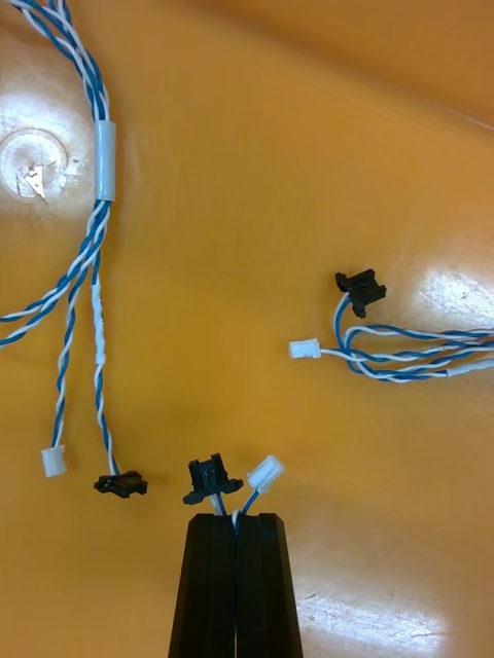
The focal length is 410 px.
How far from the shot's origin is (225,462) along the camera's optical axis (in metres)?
0.13

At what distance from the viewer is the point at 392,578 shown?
137 millimetres

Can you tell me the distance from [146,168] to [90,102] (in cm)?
2.1

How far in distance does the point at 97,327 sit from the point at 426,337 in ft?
0.32

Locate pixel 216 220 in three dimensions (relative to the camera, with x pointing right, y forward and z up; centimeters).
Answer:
(-0.6, 11.5, 3.1)

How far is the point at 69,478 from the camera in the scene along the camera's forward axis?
0.13 metres

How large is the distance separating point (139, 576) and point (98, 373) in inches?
2.83

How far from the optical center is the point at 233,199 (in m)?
0.11

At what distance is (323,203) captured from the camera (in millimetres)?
115

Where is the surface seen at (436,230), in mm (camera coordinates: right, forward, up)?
(58, 117, 28)

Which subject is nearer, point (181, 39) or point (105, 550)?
point (181, 39)

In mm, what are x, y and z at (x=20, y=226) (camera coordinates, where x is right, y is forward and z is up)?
(-62, 114, 29)

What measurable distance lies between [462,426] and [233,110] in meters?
0.12

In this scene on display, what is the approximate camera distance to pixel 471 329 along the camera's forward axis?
12.2cm

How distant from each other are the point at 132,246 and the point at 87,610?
123mm

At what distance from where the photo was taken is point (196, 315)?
12.0 centimetres

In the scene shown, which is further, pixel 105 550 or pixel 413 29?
pixel 105 550

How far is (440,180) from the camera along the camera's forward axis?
0.12 metres

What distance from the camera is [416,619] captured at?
0.14 meters

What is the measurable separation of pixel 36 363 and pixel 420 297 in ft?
0.38
